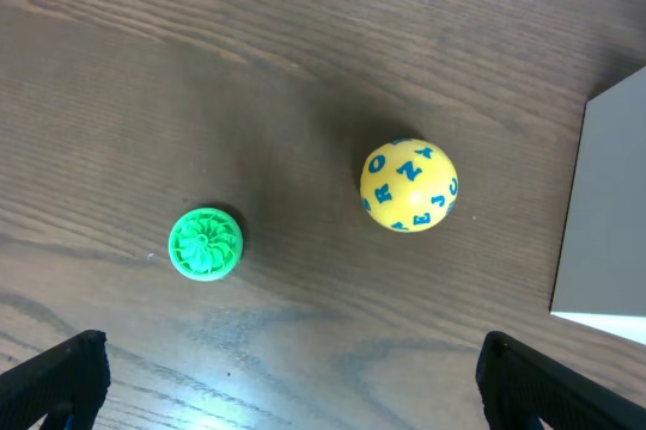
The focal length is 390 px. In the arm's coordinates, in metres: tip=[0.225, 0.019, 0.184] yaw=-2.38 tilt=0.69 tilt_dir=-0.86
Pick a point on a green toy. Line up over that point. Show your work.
Green toy: at (206, 233)
Going straight down, the gripper lands at: (273, 323)
Error right in the picture ≈ -0.048 m
Error up in the picture ≈ 0.061 m
Picture right, in the arm's axes = (cos(yaw), sin(yaw)) = (cos(-2.38), sin(-2.38)) = (-0.724, -0.690)
Picture up, in the arm's axes = (-sin(yaw), cos(yaw)) = (0.690, -0.724)
Move = error right · picture right + error up · picture up = -0.048 · (-0.724, -0.690) + 0.061 · (0.690, -0.724) = (0.077, -0.011) m
Goal = tip + move = (0.225, 0.019) + (0.077, -0.011) = (0.302, 0.008) m
Length of the move = √(0.077² + (-0.011)²) = 0.078 m
Lined up already (within 0.02 m)? 0.078 ≥ 0.02, so no
